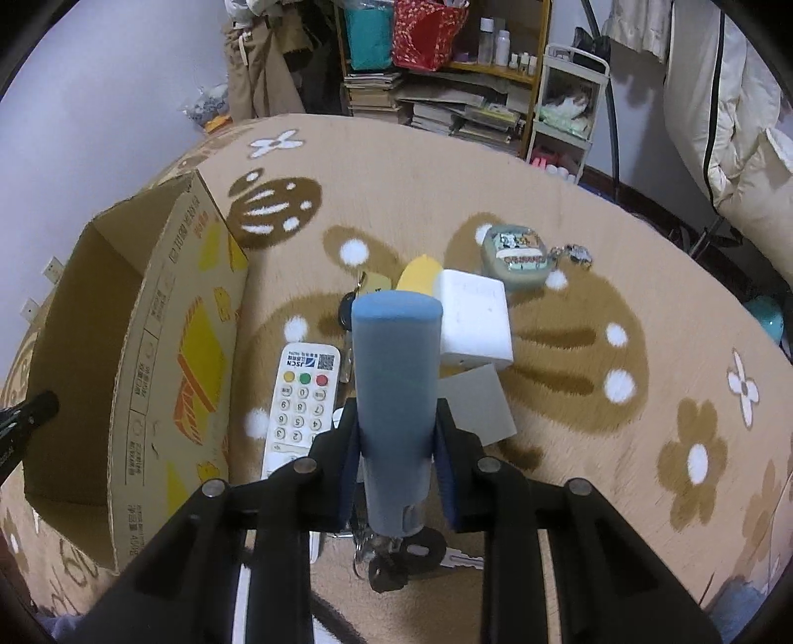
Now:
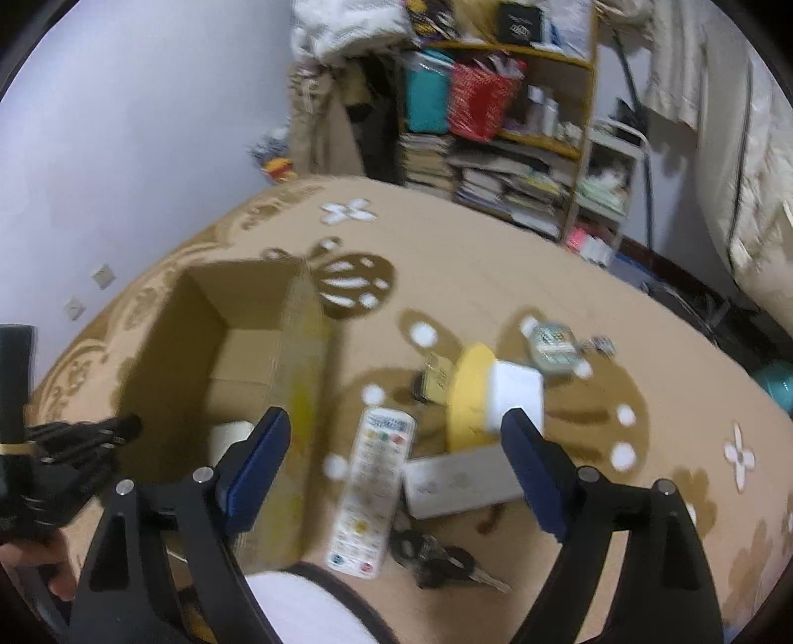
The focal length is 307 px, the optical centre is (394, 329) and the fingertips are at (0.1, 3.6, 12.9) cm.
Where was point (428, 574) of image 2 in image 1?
[383, 575]
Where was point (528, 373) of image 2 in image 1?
[485, 284]
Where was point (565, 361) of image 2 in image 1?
[533, 268]
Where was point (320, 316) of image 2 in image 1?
[226, 241]
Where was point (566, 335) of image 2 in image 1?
[531, 238]
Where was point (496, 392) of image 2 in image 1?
[445, 309]
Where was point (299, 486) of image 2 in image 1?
[210, 449]
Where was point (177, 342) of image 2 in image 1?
[84, 302]
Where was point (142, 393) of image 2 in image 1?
[54, 365]
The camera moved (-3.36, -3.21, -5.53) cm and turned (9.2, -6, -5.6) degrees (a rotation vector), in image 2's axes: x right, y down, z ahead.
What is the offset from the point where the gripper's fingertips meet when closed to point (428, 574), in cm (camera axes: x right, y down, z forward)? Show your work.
In image 1: (383, 575)
Lens distortion: too large to triangulate
Estimated depth ≈ 17.2 cm
Right of the camera ≈ 2.5 cm
Down from the camera ≈ 18.1 cm
From the fingertips = (right, down, depth) - fingertips = (2.5, 18.1, 17.2) - (0.1, 3.6, 12.9) = (2.4, 14.5, 4.3) cm
If I closed now, would that point be between the fingertips? no
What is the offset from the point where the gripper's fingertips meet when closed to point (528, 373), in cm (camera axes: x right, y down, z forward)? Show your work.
In image 1: (485, 284)
Lens distortion: too large to triangulate
Estimated depth ≈ 25.7 cm
Right of the camera ≈ 12.1 cm
Down from the camera ≈ 3.9 cm
From the fingertips = (right, down, depth) - fingertips = (12.1, 3.9, 25.7) - (0.1, 3.6, 12.9) = (12.0, 0.3, 12.8) cm
If I closed now, would that point be between the fingertips? no
